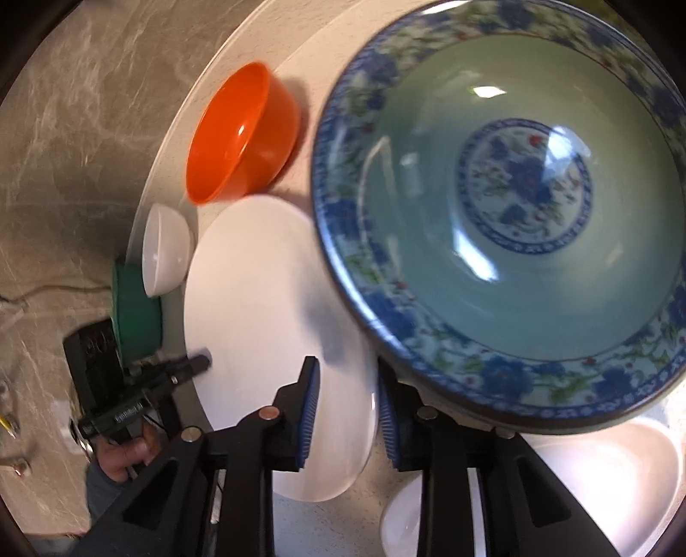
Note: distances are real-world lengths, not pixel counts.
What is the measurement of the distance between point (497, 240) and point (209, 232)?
0.192 meters

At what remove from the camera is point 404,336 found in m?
0.074

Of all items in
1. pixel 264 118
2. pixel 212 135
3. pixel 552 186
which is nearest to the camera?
pixel 552 186

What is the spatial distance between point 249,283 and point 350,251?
11.6 centimetres

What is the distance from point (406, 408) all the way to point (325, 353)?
0.068 metres

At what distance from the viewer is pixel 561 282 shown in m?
0.076

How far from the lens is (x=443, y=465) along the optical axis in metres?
0.050

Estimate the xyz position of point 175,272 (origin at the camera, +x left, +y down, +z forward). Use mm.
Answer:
(193, -24, 256)

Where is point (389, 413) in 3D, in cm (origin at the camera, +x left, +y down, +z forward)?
(-1.4, 3.7, 7.5)

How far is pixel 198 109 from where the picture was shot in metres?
0.208

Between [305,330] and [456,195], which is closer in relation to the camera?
[456,195]

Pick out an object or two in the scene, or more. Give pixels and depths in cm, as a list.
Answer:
- blue floral bowl (515, 214): 8.6 cm
- green container (133, 313): 34.4 cm

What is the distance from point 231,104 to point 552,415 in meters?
0.284

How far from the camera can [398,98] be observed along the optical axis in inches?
3.34

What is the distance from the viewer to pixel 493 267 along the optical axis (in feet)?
0.303

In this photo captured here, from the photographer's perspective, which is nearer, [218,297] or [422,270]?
[422,270]

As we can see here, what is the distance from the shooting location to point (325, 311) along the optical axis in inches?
5.32

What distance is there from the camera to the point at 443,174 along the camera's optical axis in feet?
0.321
